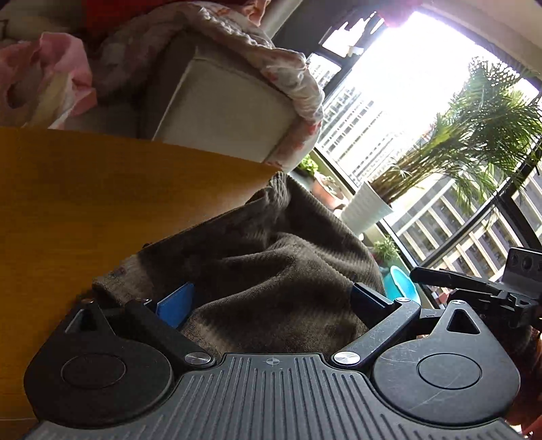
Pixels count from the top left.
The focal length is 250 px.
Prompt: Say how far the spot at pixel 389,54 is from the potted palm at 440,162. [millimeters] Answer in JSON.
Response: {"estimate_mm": 1375}

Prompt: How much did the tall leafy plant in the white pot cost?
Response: The photo doesn't show what the plant cost.

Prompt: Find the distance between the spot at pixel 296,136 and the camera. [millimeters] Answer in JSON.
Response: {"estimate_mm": 453}

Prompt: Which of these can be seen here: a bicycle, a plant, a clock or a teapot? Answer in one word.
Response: Plant

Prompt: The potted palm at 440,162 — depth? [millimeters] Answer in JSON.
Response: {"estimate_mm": 1461}

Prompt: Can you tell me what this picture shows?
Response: A tilted view over a black gripper shows a crumpled dark cloth on a wooden surface, with a chair draped in fabric and potted plants by a bright window behind it.

